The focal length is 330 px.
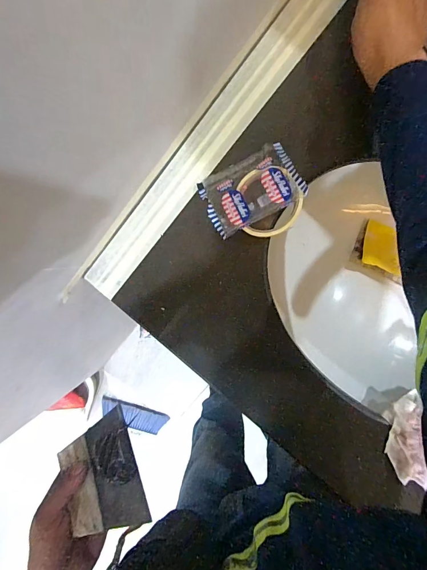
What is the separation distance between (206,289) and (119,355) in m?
1.039

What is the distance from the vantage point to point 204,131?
1.503ft

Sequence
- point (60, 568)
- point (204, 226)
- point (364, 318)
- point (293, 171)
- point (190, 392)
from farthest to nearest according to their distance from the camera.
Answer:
point (190, 392), point (364, 318), point (204, 226), point (293, 171), point (60, 568)

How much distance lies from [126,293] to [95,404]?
3.601 ft

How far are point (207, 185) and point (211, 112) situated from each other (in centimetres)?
10.0

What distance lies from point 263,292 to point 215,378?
15.2cm

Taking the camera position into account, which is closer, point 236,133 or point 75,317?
point 236,133

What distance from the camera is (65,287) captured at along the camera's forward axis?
0.482m

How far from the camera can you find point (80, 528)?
0.330 m

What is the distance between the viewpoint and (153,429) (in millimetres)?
1380

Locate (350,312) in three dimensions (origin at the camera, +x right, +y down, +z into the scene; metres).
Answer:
(0.260, 0.053, 0.623)

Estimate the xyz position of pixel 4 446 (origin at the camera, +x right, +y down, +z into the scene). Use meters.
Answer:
(-1.144, 0.881, 1.791)

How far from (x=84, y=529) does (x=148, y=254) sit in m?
0.336

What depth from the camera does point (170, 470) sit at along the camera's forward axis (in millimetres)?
1329

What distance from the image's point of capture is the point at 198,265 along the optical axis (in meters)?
0.489

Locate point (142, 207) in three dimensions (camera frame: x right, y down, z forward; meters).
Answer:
(-0.105, -0.115, 0.486)

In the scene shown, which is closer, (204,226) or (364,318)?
(204,226)

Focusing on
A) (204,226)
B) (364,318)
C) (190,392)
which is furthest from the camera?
(190,392)

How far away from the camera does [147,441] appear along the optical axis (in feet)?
4.474

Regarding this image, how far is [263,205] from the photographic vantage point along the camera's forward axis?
0.435 meters

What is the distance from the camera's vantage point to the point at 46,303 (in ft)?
1.530

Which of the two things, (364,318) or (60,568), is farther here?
(364,318)

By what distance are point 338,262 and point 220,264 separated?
0.274m
